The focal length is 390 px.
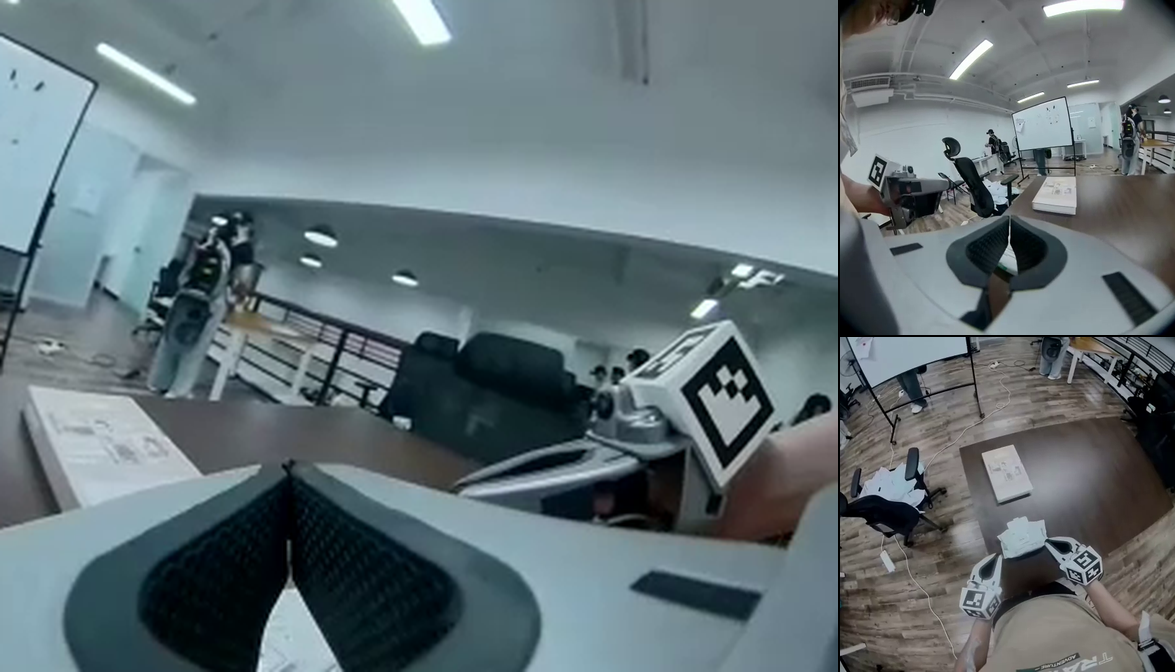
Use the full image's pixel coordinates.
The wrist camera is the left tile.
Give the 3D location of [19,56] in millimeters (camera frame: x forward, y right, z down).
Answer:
(769, -1550, -1151)

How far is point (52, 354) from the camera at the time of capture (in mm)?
2044

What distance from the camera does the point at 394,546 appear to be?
7.4 cm

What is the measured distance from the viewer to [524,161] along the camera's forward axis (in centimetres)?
301.5

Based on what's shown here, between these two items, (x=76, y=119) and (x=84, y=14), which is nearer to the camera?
(x=76, y=119)

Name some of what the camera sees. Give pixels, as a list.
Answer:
- pack [287, 641]

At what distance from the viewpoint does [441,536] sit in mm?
75

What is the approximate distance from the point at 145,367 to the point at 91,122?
10.570 ft

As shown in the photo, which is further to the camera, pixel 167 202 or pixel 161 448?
pixel 167 202

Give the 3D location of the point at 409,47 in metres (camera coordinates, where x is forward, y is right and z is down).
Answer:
(3.217, 0.089, -2.709)

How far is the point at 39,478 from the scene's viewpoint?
28.2cm

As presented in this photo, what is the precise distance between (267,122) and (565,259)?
14.180 feet

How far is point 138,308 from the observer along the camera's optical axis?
4169mm

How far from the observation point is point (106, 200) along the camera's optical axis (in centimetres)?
353.5

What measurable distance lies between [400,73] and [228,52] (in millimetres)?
2175

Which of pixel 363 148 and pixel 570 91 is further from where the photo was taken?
pixel 363 148

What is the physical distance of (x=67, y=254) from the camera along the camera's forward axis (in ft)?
10.790

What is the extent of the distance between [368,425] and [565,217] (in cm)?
234.7
